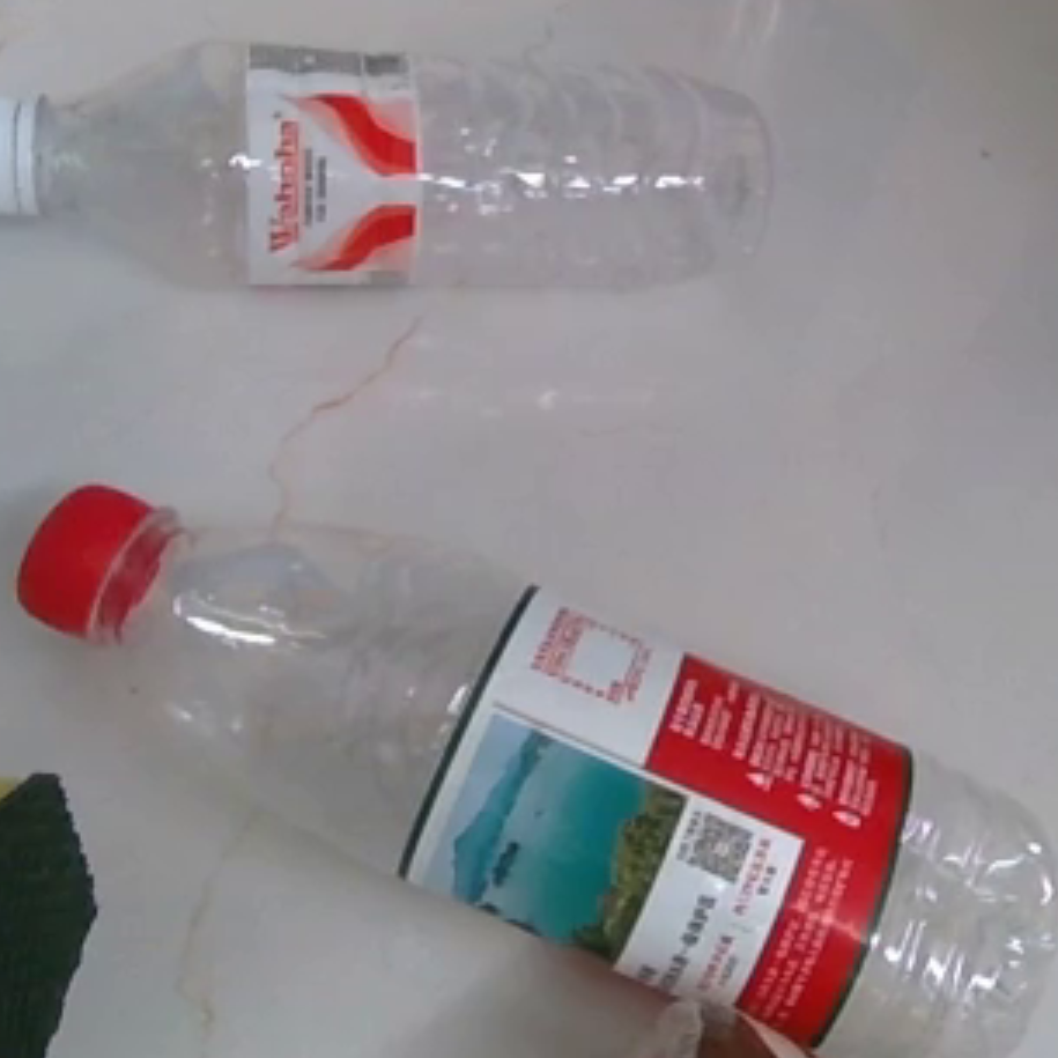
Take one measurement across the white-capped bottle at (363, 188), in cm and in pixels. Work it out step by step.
Physical size ≈ 6.5 cm
Edge pixels: (361, 282), (366, 53)
Size in the image = √((366 − 361)² + (282 − 53)²) = 229 px
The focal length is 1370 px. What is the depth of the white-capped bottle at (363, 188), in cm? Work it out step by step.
Depth = focal length × physical size / size in the image = 1370 × 6.5 / 229 = 38.9 cm
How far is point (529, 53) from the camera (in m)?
0.517
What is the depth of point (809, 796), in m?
0.273
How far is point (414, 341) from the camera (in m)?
0.406
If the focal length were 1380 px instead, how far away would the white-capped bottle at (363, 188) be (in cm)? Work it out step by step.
Depth = focal length × physical size / size in the image = 1380 × 6.5 / 229 = 39.2 cm
